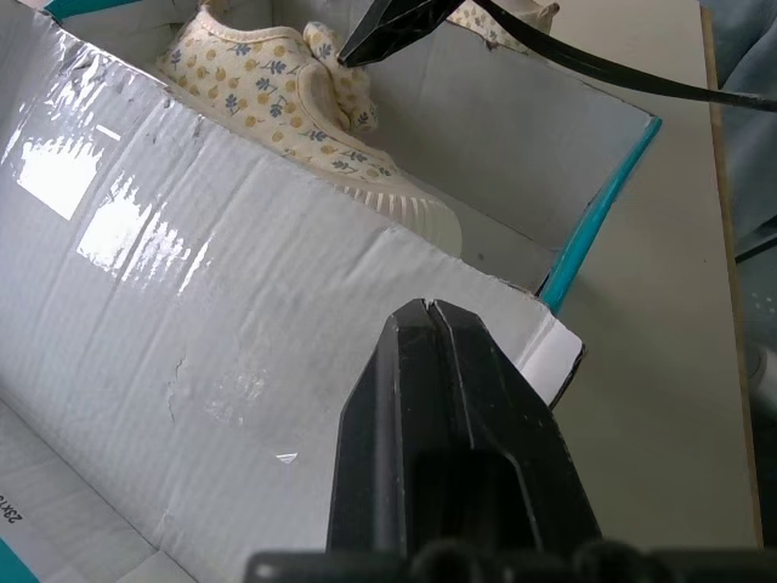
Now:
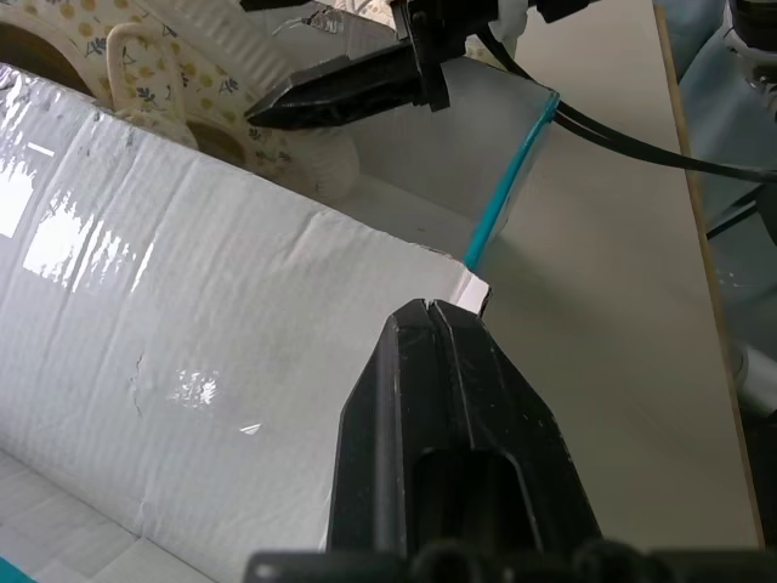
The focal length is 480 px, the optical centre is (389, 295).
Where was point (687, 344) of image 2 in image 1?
[700, 325]
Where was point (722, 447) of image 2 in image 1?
[726, 425]
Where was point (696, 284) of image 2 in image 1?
[715, 271]
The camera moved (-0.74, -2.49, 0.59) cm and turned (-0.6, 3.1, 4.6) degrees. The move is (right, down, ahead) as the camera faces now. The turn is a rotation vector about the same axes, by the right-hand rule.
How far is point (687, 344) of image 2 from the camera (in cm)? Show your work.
In image 1: (700, 325)
Lens distortion: small
Without the rotation = (700, 325) rotated by (0.6, -3.1, -4.6) degrees = (665, 296)
Disparity in y = 296 − 344 = -48 px
Pixels from centre = 296 − 295 = 1 px
Depth = (focal length × move down − pixels from centre × move ahead) ÷ disparity = (480 × (-2.49) − 1 × 0.59) ÷ (-48) = (-1195.2 − 0.59) ÷ (-48) = -1195.79 ÷ (-48) = 24.9 cm
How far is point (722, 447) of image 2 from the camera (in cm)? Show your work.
In image 1: (726, 425)
Lens distortion: small
Without the rotation = (726, 425) rotated by (0.6, -3.1, -4.6) degrees = (697, 390)
Disparity in y = 390 − 447 = -57 px
Pixels from centre = 390 − 295 = 95 px
Depth = (focal length × move down − pixels from centre × move ahead) ÷ disparity = (480 × (-2.49) − 95 × 0.59) ÷ (-57) = (-1195.2 − 56.05) ÷ (-57) = -1251.25 ÷ (-57) = 22.0 cm
